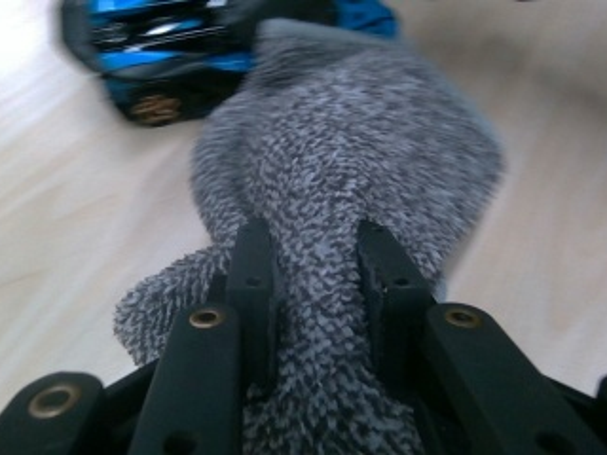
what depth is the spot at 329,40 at 12.8 cm
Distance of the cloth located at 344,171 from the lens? 9.8 cm
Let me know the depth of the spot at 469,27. 23.2 cm
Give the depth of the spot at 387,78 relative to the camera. 11.7 cm
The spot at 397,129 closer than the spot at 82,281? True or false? true
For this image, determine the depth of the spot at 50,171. 16.2 cm
